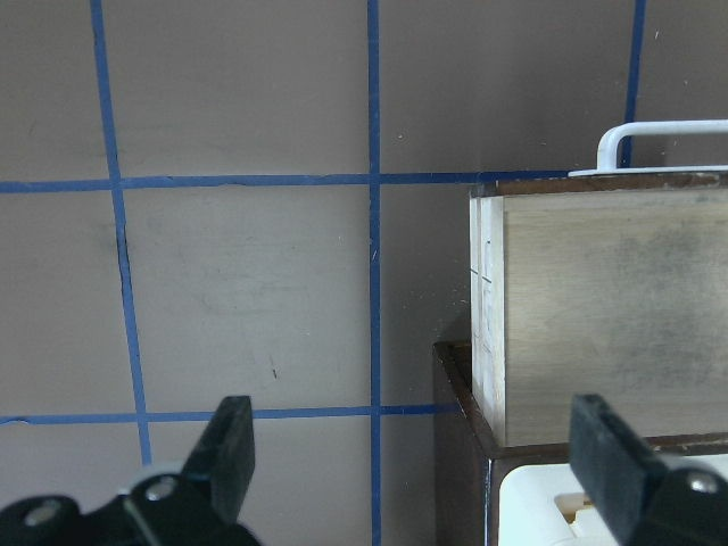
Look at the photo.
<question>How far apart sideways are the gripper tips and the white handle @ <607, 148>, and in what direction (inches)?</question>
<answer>right by 5.5 inches</answer>
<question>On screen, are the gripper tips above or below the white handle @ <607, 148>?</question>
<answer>below</answer>
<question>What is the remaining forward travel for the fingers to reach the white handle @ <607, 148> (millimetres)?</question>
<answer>around 215 millimetres</answer>
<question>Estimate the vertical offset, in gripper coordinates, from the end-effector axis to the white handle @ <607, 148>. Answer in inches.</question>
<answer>up by 3.1 inches</answer>
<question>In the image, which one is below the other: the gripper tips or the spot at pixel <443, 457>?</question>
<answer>the spot at pixel <443, 457></answer>
